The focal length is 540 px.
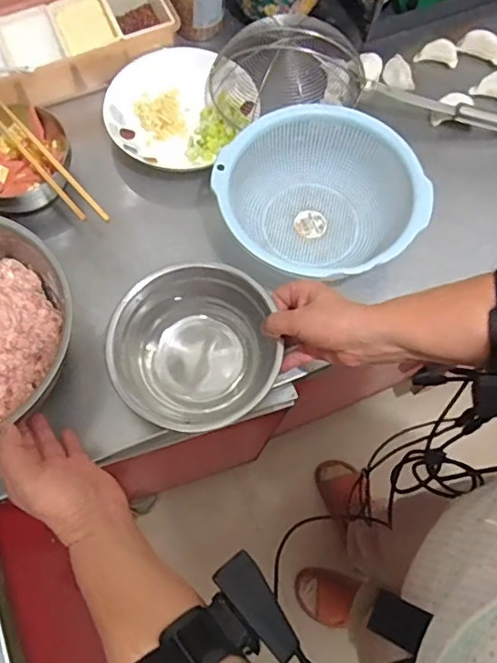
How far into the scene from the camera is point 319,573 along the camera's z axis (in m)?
1.225

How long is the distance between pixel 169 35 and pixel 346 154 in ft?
0.960

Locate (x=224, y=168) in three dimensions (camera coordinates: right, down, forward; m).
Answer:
(-0.029, -0.184, 0.607)

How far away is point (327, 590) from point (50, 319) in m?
0.976

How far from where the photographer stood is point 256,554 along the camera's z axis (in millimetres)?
1274

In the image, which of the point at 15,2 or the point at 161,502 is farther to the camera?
the point at 161,502

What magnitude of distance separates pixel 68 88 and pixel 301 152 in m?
0.329

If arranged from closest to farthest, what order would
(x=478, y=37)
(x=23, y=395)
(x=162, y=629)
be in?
(x=162, y=629)
(x=23, y=395)
(x=478, y=37)

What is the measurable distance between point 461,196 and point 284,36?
303mm

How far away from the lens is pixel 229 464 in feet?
4.114

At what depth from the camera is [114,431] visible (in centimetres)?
61.4

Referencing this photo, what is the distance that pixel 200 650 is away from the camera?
1.063ft

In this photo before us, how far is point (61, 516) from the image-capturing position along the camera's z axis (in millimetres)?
376

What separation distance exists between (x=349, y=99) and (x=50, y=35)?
415 mm

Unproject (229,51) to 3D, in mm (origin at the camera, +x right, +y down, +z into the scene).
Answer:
(-27, -371, 715)

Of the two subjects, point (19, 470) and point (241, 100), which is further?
point (241, 100)

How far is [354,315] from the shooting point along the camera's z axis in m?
0.482

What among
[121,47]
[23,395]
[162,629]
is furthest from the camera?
[121,47]

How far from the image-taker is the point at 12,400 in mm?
527

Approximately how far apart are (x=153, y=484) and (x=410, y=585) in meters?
0.888

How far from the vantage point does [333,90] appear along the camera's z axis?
751 mm

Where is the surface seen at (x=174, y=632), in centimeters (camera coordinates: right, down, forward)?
(-4.6, 18.7, 32.8)

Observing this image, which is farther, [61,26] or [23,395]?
[61,26]
